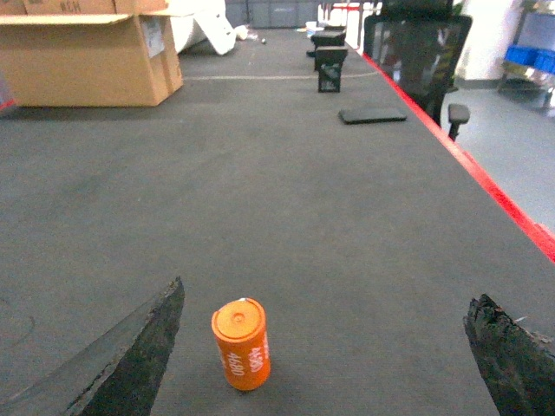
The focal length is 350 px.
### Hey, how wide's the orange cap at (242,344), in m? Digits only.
0.040

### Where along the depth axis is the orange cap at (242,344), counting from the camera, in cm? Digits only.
27.9

